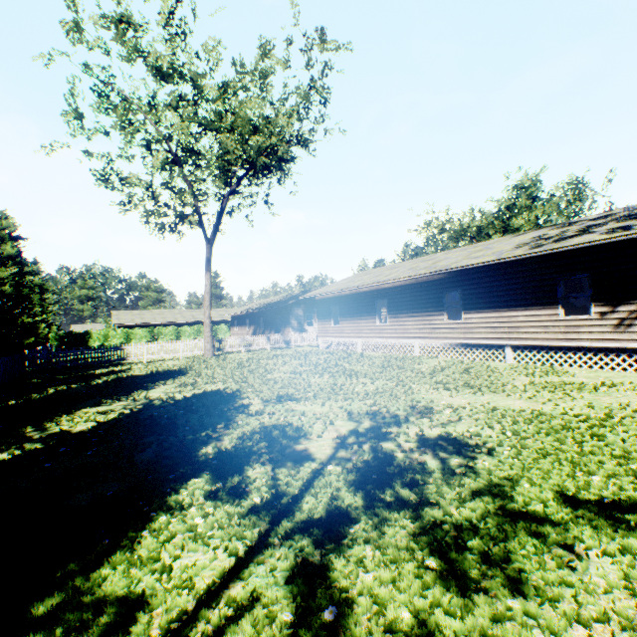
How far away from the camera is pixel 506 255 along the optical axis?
42.2ft

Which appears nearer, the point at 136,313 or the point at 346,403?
the point at 346,403

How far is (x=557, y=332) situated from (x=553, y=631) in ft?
41.8

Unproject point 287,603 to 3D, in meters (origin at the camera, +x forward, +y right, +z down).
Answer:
(2.44, -0.24, 2.19)

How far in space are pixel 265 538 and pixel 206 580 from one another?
67cm

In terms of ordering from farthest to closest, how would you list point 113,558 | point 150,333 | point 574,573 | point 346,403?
point 150,333
point 346,403
point 113,558
point 574,573

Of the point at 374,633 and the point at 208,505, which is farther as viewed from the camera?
the point at 208,505

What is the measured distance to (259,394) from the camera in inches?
399

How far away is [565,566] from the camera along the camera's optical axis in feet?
9.09

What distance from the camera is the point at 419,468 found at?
475cm

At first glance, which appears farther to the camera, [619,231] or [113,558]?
[619,231]

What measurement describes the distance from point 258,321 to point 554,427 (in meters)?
37.7

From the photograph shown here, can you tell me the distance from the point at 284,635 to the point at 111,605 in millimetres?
1360

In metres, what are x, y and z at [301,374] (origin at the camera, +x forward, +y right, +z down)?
(13.64, -0.75, 2.41)

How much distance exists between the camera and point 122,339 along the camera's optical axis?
44.2m

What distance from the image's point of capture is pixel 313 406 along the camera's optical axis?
335 inches

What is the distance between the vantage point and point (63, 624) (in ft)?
7.55

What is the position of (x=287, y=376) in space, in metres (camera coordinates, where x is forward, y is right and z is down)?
(12.97, -1.28, 2.37)

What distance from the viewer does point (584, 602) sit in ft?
7.72

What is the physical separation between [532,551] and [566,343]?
457 inches

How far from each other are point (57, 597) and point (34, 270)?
52.1 m

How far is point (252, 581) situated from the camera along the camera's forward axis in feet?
8.98

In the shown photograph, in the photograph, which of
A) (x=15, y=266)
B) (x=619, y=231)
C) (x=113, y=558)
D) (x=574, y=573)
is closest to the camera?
(x=574, y=573)
